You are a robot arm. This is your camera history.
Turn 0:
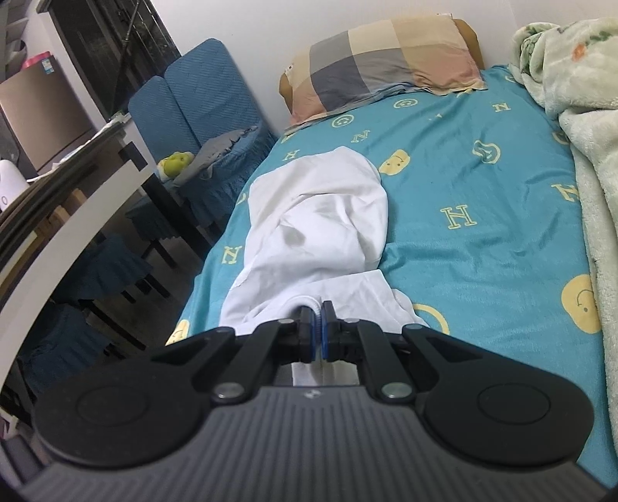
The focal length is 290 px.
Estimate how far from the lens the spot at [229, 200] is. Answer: ~116.8 cm
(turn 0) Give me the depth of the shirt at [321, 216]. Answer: ~34.0 cm
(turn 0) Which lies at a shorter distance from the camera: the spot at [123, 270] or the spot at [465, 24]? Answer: the spot at [465, 24]
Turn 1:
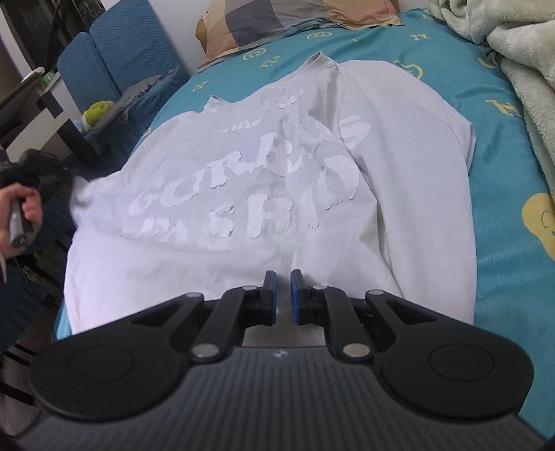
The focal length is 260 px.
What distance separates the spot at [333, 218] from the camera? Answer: ~17.1 cm
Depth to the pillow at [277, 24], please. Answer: ~65.0 cm
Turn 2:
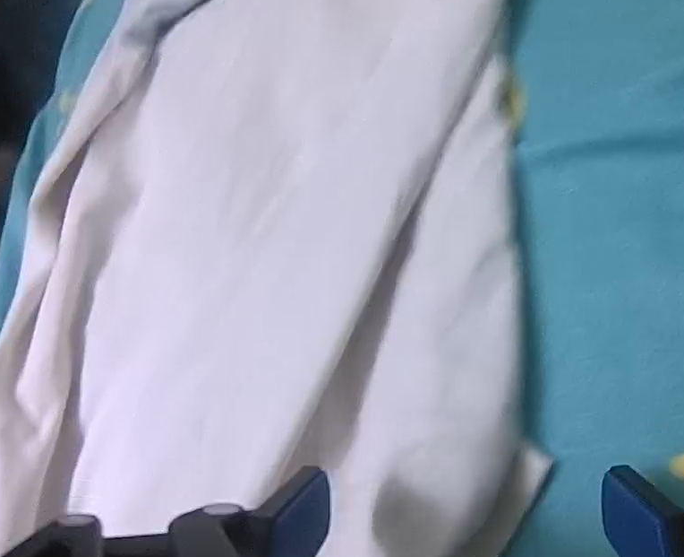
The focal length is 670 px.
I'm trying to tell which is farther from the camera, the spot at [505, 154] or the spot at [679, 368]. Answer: the spot at [505, 154]
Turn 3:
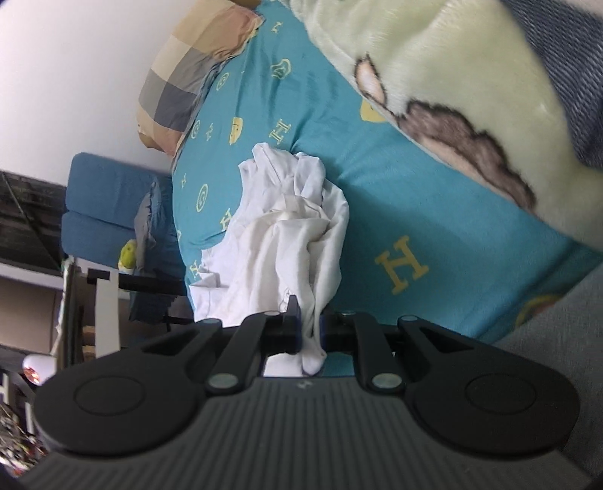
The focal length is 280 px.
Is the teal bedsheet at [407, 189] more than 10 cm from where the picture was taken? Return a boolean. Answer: true
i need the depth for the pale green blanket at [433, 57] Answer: ~12.4 cm
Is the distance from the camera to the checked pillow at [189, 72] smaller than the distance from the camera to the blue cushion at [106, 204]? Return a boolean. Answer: true
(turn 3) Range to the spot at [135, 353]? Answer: ~6.0 cm
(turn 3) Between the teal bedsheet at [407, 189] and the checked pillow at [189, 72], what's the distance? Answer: ~98.1 cm
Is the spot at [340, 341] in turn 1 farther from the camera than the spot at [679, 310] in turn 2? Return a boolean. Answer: false
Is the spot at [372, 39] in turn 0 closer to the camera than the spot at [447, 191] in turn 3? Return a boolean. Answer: false
